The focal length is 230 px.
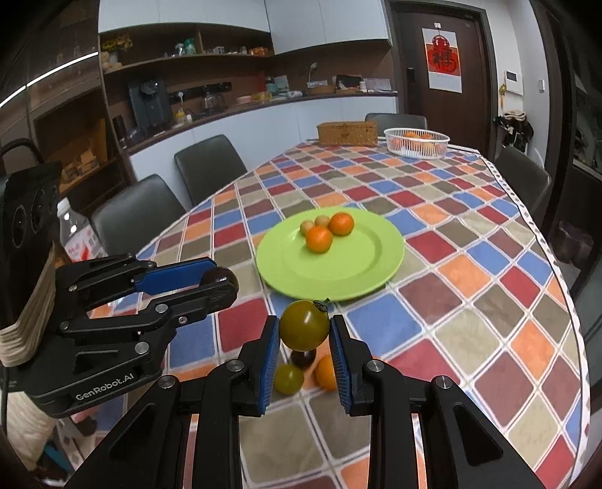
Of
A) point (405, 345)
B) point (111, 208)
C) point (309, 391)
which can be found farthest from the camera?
point (111, 208)

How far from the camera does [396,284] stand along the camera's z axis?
0.289m

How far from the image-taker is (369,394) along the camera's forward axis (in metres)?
0.067

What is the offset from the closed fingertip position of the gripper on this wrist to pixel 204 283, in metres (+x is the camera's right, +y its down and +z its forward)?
(-0.064, -0.021, 0.007)

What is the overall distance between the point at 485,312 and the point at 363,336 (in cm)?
16.7

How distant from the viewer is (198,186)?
1.030m

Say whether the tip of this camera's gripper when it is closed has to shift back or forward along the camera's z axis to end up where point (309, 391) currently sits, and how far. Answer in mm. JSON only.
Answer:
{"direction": "forward", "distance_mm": 71}

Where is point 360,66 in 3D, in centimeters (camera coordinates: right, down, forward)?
(50.9, -176.5, 152.7)

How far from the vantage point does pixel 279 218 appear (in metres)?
0.471

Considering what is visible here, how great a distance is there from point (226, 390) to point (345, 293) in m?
0.216

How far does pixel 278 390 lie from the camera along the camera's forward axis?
194 millimetres

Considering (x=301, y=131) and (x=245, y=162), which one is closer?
(x=245, y=162)

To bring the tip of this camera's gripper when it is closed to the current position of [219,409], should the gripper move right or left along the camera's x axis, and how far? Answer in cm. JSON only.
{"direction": "left", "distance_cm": 2.6}

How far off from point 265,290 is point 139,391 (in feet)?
0.754

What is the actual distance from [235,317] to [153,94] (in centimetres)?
156.7

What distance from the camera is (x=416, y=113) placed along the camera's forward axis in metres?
1.774

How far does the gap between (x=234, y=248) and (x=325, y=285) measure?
8.00 inches

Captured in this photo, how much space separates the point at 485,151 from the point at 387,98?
117.9 cm

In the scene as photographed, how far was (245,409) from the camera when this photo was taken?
6.4 centimetres

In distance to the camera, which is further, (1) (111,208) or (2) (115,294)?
(1) (111,208)

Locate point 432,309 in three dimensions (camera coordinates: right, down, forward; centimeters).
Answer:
(15.6, 6.0, 24.8)

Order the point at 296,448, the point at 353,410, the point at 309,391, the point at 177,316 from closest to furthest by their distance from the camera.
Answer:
the point at 353,410 → the point at 177,316 → the point at 296,448 → the point at 309,391

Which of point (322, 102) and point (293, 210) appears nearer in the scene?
point (293, 210)

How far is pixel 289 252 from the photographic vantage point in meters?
0.366

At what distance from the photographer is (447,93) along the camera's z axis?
147.8 centimetres

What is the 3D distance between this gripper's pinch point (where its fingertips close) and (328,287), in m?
0.161

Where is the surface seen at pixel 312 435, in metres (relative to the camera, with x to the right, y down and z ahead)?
(0.007, 0.158, 0.164)
